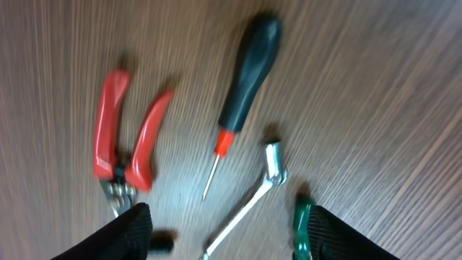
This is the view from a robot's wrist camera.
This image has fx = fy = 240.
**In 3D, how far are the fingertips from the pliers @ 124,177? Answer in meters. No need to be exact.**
around 0.14 m

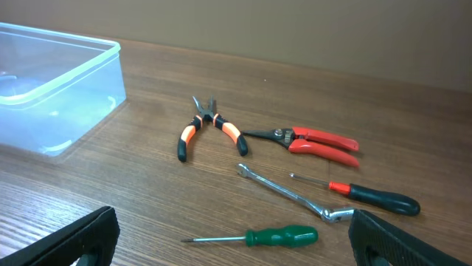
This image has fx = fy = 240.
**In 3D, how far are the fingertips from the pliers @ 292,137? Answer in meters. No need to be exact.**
around 0.29 m

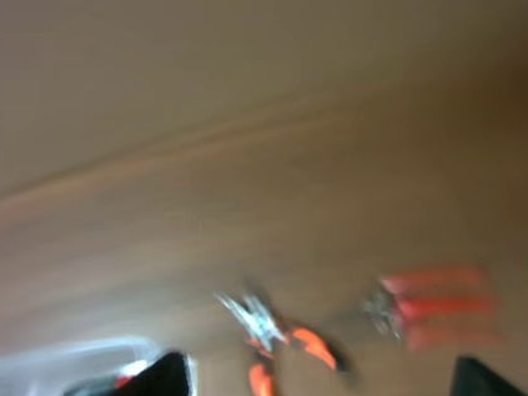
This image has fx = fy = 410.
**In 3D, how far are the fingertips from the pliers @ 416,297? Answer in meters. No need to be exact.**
around 0.35 m

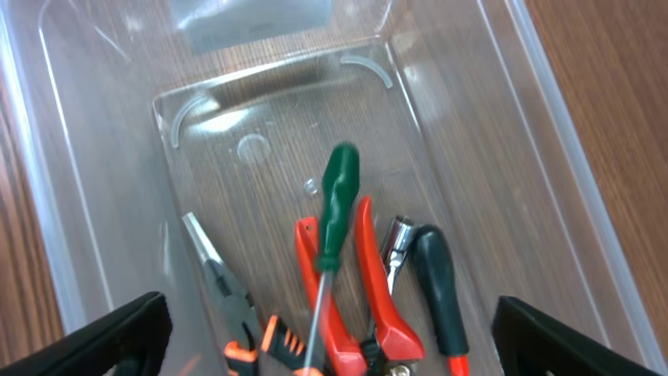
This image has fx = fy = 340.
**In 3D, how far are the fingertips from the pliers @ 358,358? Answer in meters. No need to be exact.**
around 0.11 m

